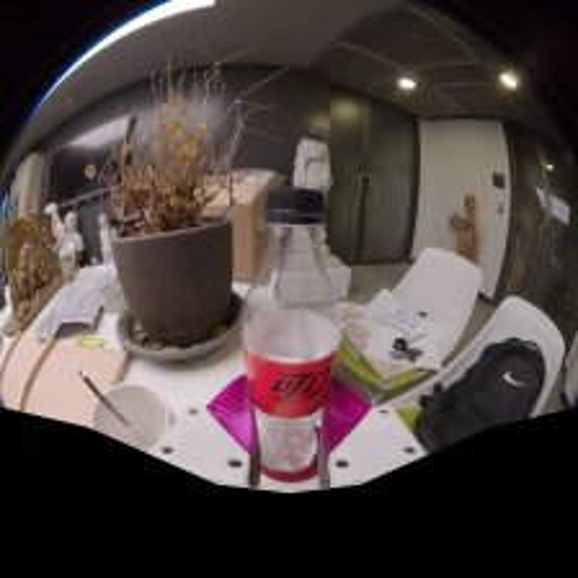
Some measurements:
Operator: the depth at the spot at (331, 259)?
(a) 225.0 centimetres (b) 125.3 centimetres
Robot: (a)
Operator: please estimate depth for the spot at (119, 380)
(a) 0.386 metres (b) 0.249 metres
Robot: (b)
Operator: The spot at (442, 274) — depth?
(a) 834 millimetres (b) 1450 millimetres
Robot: (a)
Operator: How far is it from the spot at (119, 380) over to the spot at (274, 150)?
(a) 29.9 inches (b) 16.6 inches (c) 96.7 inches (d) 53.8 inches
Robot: (c)
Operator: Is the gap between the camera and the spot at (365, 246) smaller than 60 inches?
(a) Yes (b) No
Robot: (b)
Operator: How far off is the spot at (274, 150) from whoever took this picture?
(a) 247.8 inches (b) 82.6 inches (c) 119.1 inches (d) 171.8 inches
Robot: (b)
